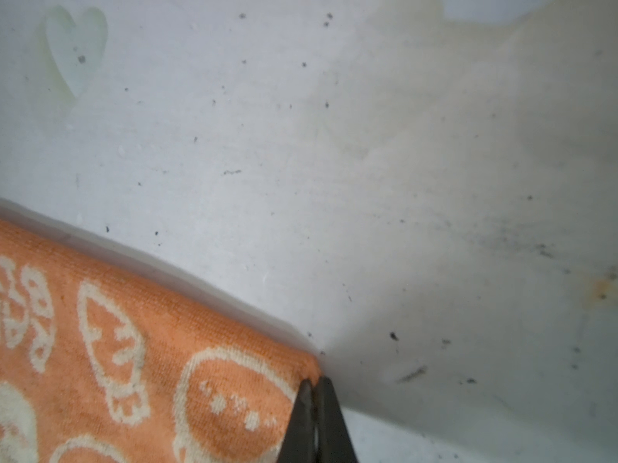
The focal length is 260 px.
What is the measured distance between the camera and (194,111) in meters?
0.103

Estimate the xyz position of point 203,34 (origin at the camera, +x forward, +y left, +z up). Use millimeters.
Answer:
(100, 38, 67)

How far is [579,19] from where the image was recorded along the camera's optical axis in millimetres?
70

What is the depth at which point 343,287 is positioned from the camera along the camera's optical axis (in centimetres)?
9.2

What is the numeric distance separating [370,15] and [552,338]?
0.357 ft

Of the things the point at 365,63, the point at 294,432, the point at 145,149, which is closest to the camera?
the point at 294,432

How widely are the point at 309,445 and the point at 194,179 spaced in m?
0.092

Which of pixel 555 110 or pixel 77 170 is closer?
pixel 555 110

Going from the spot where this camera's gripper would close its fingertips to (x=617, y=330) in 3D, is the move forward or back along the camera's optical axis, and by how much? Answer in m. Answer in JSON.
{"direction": "back", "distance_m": 0.020}

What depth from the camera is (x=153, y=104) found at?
0.107m

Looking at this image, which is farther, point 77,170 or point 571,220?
point 77,170

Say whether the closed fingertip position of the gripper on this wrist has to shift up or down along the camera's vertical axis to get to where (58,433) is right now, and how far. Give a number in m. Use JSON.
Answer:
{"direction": "down", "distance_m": 0.041}

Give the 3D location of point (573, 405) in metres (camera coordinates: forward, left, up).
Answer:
(0.075, -0.082, -0.050)

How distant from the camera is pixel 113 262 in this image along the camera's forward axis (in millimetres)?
118

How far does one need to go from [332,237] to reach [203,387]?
7.5 centimetres

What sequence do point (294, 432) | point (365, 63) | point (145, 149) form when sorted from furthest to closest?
point (145, 149)
point (365, 63)
point (294, 432)

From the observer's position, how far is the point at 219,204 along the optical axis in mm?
102

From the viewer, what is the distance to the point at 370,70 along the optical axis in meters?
0.085

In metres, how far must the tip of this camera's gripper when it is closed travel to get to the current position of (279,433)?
0.021

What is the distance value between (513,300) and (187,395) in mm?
123

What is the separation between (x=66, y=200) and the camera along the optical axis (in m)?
0.123

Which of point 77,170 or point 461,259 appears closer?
point 461,259

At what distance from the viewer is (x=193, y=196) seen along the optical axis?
10.5 centimetres

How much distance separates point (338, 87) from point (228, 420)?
122mm

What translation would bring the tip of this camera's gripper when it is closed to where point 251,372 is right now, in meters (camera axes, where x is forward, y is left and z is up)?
(0.003, 0.023, 0.006)

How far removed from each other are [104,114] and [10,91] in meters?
0.055

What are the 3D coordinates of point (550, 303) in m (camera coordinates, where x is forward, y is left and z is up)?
(0.075, -0.073, -0.020)
